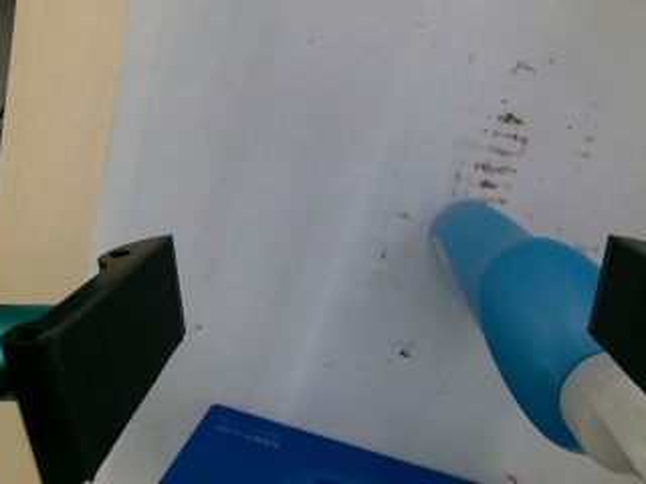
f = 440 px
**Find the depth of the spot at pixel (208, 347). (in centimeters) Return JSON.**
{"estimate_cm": 34.1}

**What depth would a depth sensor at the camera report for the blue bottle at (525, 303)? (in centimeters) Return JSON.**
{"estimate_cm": 15.0}

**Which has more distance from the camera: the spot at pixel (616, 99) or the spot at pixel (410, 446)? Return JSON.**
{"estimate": "spot at pixel (410, 446)"}

